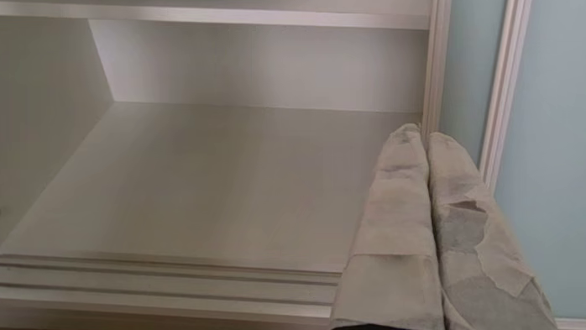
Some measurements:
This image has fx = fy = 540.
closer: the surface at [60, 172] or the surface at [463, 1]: The surface at [463, 1].
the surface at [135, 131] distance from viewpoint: 47.7 inches.
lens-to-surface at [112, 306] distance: 34.6 inches.
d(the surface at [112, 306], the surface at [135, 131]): 17.6 inches.
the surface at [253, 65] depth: 46.2 inches.
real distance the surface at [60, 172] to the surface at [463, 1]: 35.4 inches.
